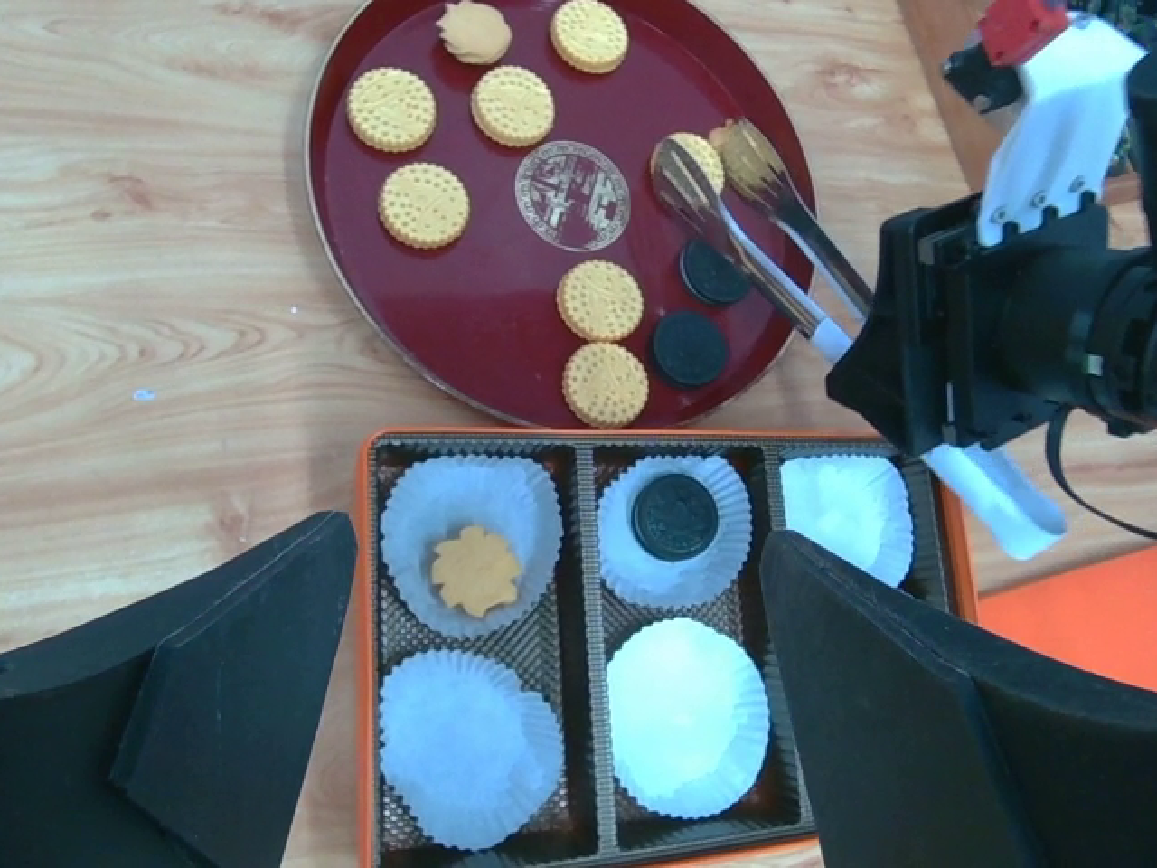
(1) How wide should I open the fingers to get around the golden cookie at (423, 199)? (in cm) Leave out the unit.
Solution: 4.8
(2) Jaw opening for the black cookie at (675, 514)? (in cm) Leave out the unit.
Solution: 4.6
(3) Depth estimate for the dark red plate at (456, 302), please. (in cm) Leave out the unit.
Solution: 42.3
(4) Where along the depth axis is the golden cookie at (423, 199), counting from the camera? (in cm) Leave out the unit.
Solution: 42.0
